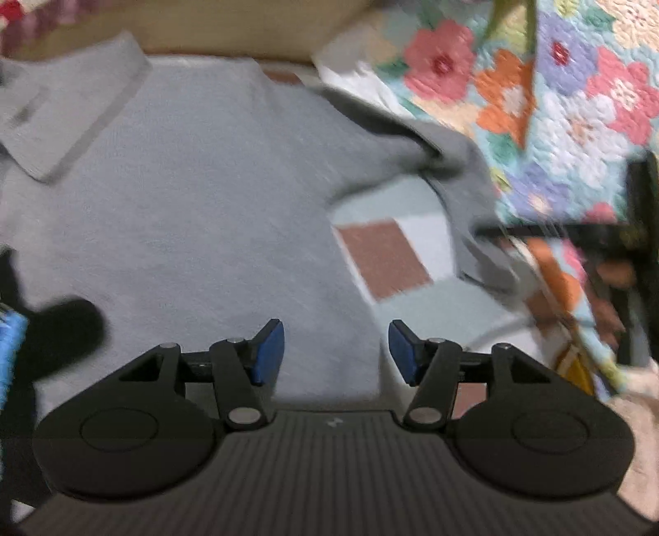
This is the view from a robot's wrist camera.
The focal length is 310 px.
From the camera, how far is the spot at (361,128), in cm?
About 33.1 cm from the camera.
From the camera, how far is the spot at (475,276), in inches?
Its depth is about 10.8 in.
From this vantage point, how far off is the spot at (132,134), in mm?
Around 191 mm.
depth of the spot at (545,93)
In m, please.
0.352 m, roughly.
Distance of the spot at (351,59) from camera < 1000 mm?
yes
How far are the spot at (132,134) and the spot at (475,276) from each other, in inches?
About 12.9 in, straight-line.
